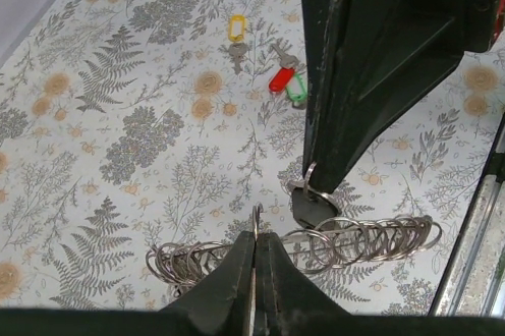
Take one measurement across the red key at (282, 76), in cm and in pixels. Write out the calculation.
Physical size ≈ 3.8 cm
Endpoints: (273, 91), (288, 68)
Size in pixels = √((288 - 273)² + (91 - 68)²) = 27 px
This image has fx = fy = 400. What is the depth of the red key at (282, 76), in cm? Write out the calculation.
Distance from the camera = focal length × physical size / size in pixels = 400 × 3.8 / 27 = 56.3 cm
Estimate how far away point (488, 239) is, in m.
0.428
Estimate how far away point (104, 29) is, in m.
0.618
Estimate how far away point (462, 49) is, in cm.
15.4
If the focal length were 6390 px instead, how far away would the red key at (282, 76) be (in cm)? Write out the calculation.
Distance from the camera = focal length × physical size / size in pixels = 6390 × 3.8 / 27 = 899.3 cm
